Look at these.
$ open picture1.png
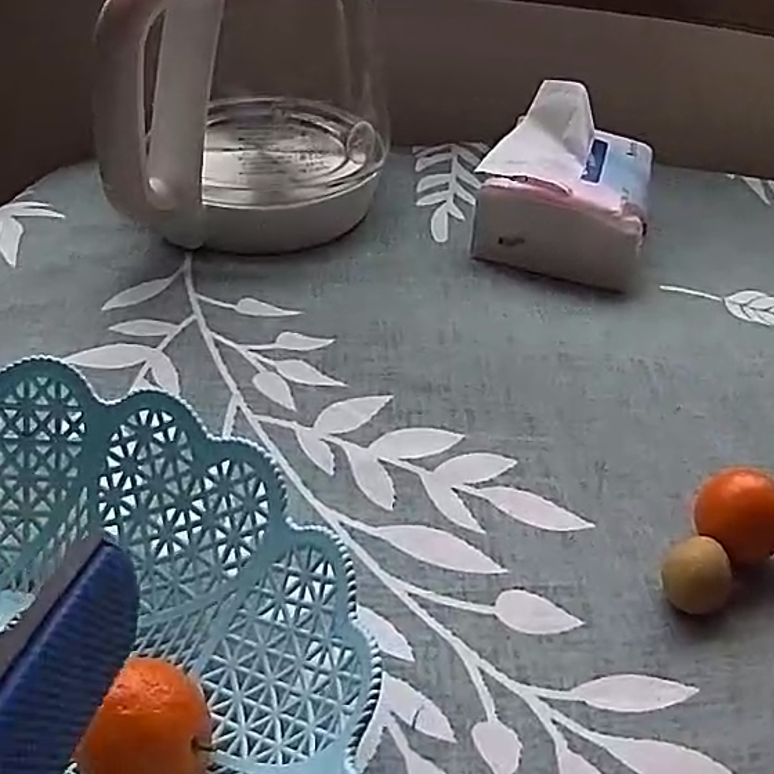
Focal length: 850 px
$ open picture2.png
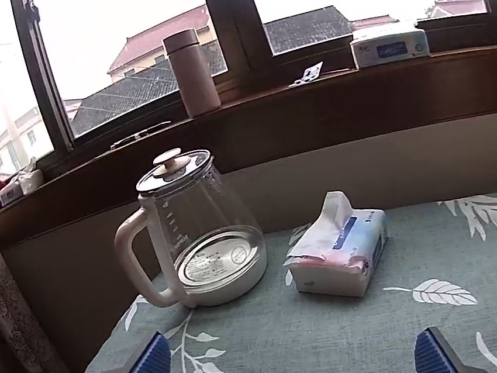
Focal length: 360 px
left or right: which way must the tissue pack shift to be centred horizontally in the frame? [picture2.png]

left

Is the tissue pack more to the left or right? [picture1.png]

right

